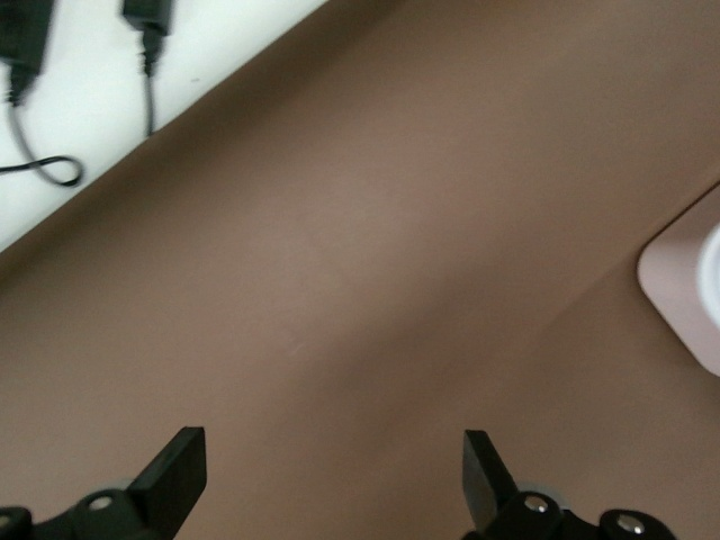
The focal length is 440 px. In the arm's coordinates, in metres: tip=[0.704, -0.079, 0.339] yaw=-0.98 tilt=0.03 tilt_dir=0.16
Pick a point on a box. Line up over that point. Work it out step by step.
Box: pixel (687, 296)
Where the gripper would land: (351, 312)
Offset right in the image ≈ 0.326 m
Offset up in the image ≈ 0.020 m
Image right, in the arm's axes = (cos(yaw), sin(yaw)) = (cos(-0.98), sin(-0.98)) = (0.557, -0.830)
Image up, in the arm's axes = (-sin(yaw), cos(yaw)) = (0.830, 0.557)
Move = offset right × image right + offset up × image up = 0.326 × (0.557, -0.830) + 0.020 × (0.830, 0.557) = (0.198, -0.259) m
Goal = tip + move = (0.704, -0.079) + (0.198, -0.259) = (0.902, -0.338) m
Length of the move = √(0.198² + (-0.259)²) = 0.326 m
Already lined up (within 0.02 m)? 0.326 ≥ 0.02, so no
